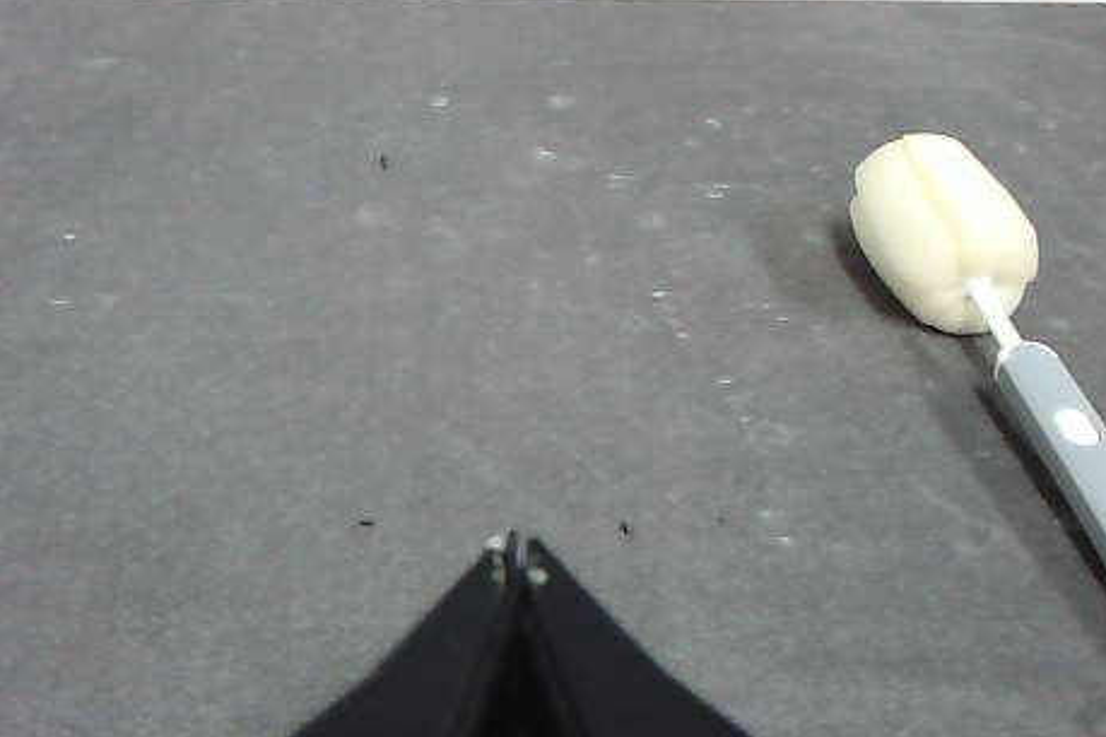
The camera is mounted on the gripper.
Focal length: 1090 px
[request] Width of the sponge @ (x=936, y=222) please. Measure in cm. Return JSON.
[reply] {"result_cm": 5.3}
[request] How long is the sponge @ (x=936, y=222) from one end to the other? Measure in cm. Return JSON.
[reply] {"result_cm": 8.1}
